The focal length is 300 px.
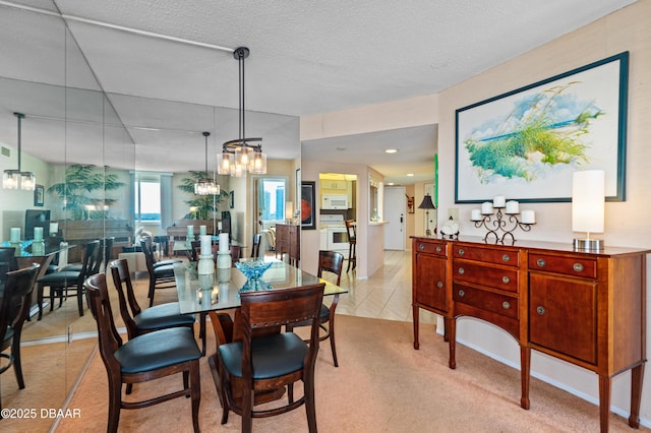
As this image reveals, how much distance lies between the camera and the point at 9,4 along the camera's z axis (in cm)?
178

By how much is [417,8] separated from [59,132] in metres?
2.52

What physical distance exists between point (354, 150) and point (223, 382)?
368 cm

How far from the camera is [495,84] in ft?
8.71

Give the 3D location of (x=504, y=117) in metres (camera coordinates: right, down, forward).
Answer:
(1.54, -0.86, 2.57)

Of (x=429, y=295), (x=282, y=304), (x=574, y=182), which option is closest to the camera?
(x=282, y=304)

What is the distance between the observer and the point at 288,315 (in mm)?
1436

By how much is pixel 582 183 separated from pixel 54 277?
3337 mm

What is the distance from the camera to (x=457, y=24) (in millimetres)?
2074

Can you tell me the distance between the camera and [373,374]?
2369mm

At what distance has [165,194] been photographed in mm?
3520

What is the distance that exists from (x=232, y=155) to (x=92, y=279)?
55.5 inches

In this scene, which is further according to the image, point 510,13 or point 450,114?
point 450,114

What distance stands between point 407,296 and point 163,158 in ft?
12.8

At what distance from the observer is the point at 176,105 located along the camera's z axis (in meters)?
3.47

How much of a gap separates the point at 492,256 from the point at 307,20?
2102 mm

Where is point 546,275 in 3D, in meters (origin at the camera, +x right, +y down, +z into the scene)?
(1.38, 0.37, 1.86)

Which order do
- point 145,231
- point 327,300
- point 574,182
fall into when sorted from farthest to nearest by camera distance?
point 327,300 > point 145,231 > point 574,182

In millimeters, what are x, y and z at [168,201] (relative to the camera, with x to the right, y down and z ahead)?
(-1862, -175, 3525)

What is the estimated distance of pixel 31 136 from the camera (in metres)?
1.62

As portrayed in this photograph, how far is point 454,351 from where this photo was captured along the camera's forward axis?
2.46 m

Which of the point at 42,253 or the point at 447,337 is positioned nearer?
the point at 42,253

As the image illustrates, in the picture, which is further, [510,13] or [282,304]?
[510,13]
